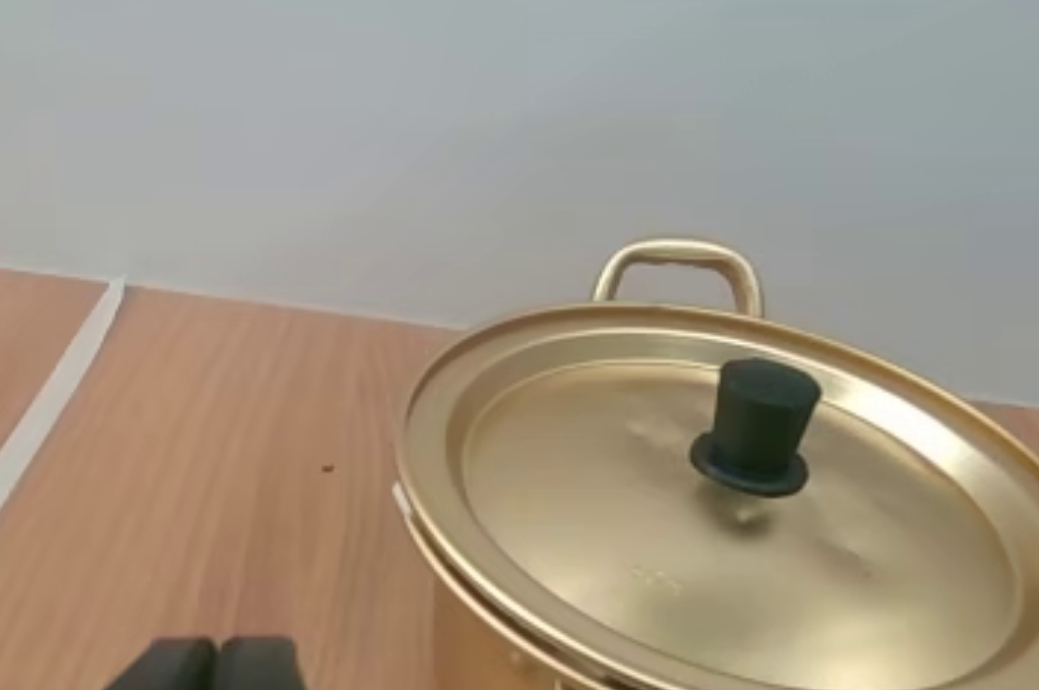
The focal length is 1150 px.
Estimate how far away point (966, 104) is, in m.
0.425
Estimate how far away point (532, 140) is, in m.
0.451
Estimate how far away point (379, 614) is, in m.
0.340
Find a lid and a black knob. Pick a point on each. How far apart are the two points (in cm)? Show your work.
Lid: pixel (715, 526), depth ≈ 26.2 cm
Black knob: pixel (763, 411), depth ≈ 26.1 cm
Gap in the image plane ≈ 2.8 cm
Depth gap = 26.2 - 26.1 = 0.1 cm
Total distance = sqrt(gap in the image plane^2 + depth gap^2) = sqrt(2.8^2 + 0.1^2) = 2.8 cm
